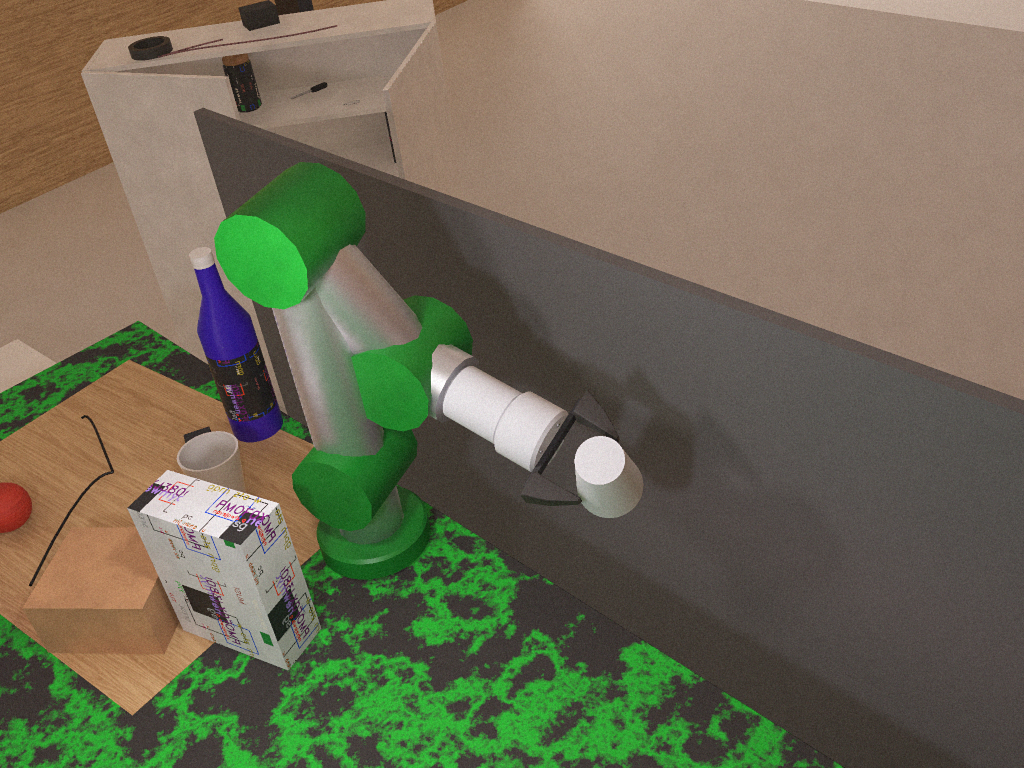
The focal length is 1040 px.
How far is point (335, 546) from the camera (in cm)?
129.4
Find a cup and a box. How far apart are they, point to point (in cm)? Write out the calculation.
Cup: pixel (607, 478), depth: about 105.2 cm
Box: pixel (227, 567), depth: about 111.0 cm
Offset across the image: about 41.3 cm
Depth offset = 111.0 - 105.2 = 5.8 cm
Straight-line distance = sqrt(offset across the image^2 + depth offset^2) = sqrt(41.3^2 + 5.8^2) = 41.7 cm
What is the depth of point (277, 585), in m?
1.139
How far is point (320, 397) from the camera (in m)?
1.154
